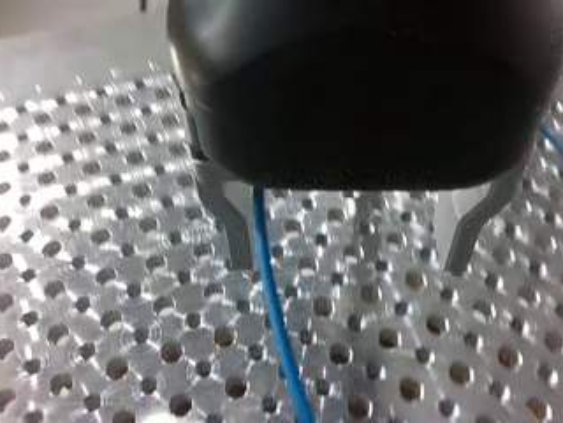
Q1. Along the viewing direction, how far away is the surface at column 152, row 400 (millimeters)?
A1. 193 mm

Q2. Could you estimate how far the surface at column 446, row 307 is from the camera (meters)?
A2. 0.209 m

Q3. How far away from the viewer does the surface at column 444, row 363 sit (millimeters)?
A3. 196 mm

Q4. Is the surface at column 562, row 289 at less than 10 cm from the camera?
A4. no

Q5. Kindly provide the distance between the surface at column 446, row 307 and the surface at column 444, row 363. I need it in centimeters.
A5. 2.3 cm

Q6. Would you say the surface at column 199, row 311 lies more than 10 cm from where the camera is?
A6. yes

